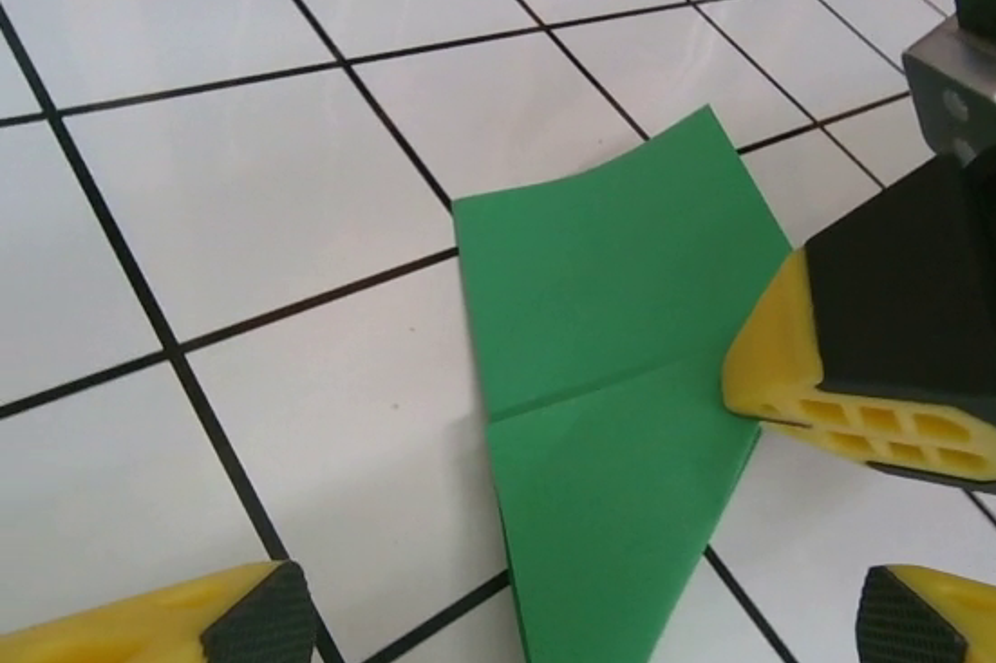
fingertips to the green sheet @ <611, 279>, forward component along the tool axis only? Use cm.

16.2 cm from the fingertips.

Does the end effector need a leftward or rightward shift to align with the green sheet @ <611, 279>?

right

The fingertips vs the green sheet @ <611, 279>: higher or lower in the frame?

The fingertips are lower in the frame.

